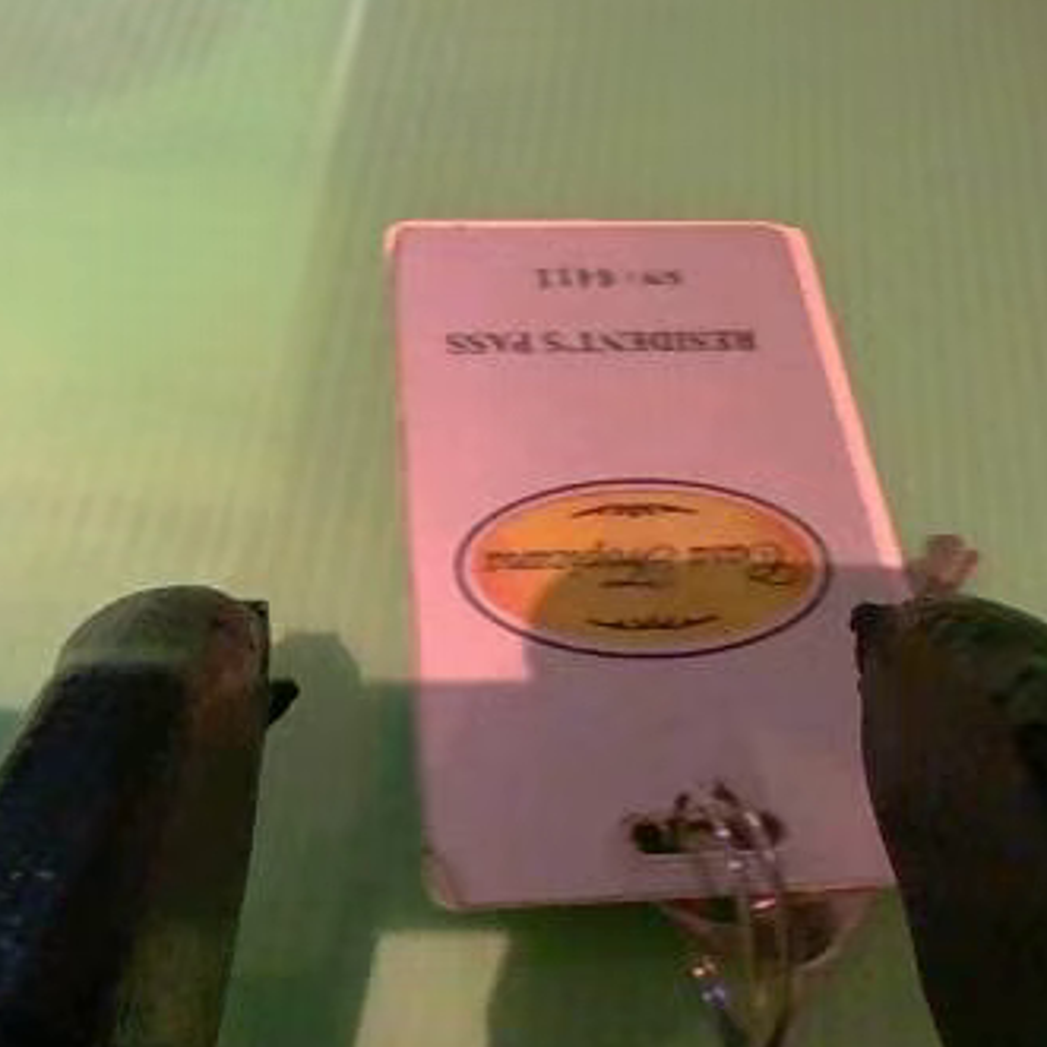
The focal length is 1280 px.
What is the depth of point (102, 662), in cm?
8.2
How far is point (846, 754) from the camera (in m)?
0.11
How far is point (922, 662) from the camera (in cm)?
9.5
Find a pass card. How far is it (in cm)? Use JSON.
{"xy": [634, 542], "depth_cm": 12.3}
